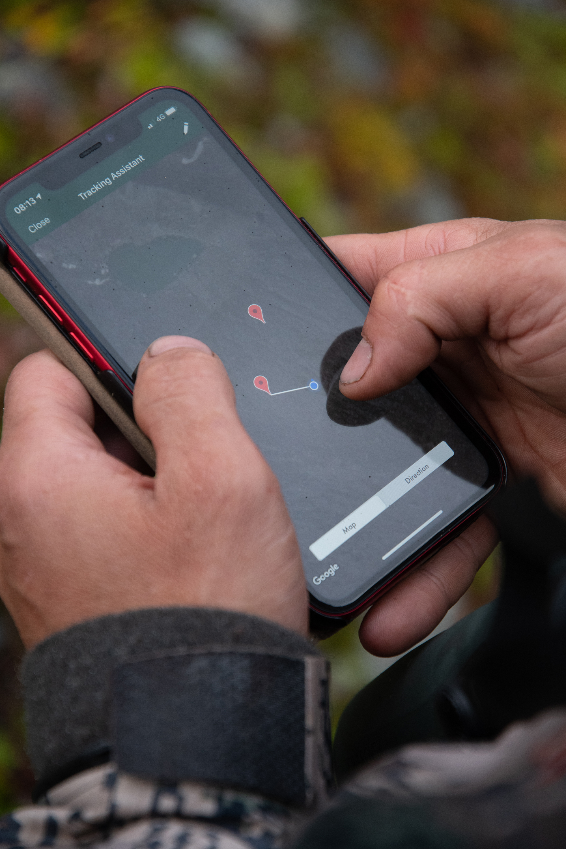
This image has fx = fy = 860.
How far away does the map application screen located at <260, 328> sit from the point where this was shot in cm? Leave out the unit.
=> 23.7
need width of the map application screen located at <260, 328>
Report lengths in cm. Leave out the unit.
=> 6.3
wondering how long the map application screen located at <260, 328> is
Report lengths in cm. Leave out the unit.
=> 13.6
